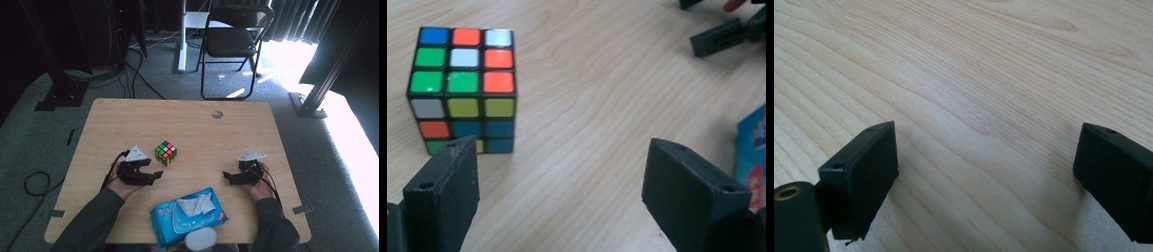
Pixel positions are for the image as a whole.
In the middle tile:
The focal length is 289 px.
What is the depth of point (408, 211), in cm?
7.0
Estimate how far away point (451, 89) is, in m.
0.145
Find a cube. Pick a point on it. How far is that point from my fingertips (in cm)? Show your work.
Where the fingertips would meet: at (559, 168), depth ≈ 11.4 cm
Cube: at (463, 89), depth ≈ 14.6 cm
Ahead = object depth - fingertip depth = 14.6 - 11.4 = 3.2 cm
Right of the fingertips ≈ -4.6 cm
Down from the fingertips ≈ -3.8 cm
Straight-line distance = √(ahead² + right² + down²) = √(3.2² + (-4.6)² + (-3.8)²) = 6.8 cm
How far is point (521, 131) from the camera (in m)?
0.206
